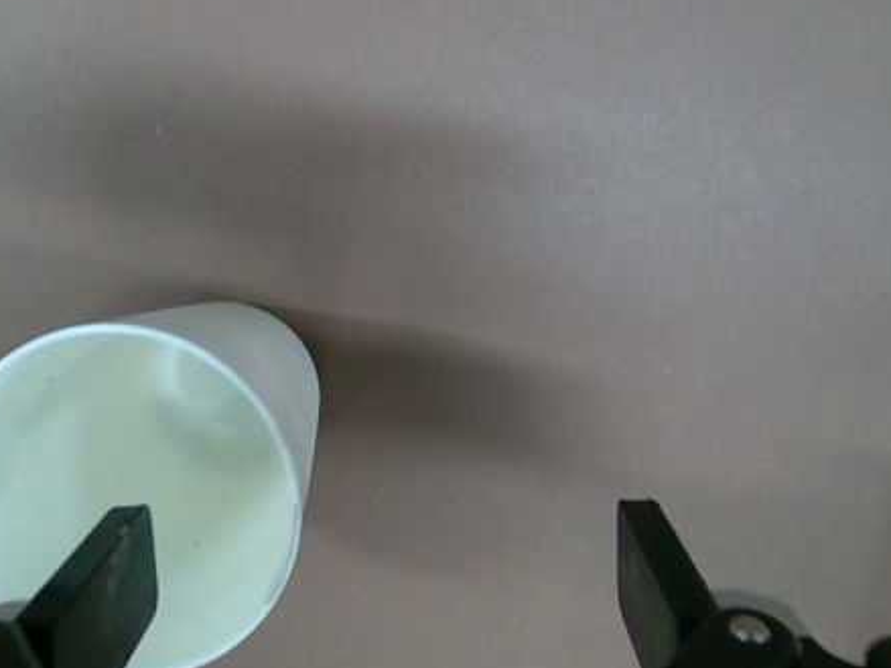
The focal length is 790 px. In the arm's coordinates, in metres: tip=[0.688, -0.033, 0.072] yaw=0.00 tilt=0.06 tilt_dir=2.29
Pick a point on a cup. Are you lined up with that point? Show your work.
Cup: at (177, 411)
Going straight down, the gripper lands at: (408, 412)
Error right in the picture ~ -0.069 m
Error up in the picture ~ 0.001 m
Picture right, in the arm's axes = (cos(yaw), sin(yaw)) = (cos(0.00), sin(0.00)) = (1.000, 0.000)
Picture up, in the arm's axes = (-sin(yaw), cos(yaw)) = (0.000, 1.000)
Move = error right * picture right + error up * picture up = -0.069 * (1.000, 0.000) + 0.001 * (0.000, 1.000) = (-0.069, 0.001) m
Target = tip + move = (0.688, -0.033) + (-0.069, 0.001) = (0.619, -0.032) m
Length of the move = sqrt((-0.069)**2 + 0.001**2) = 0.069 m
Lined up (within 0.02 m)? 0.069 >= 0.02, so no
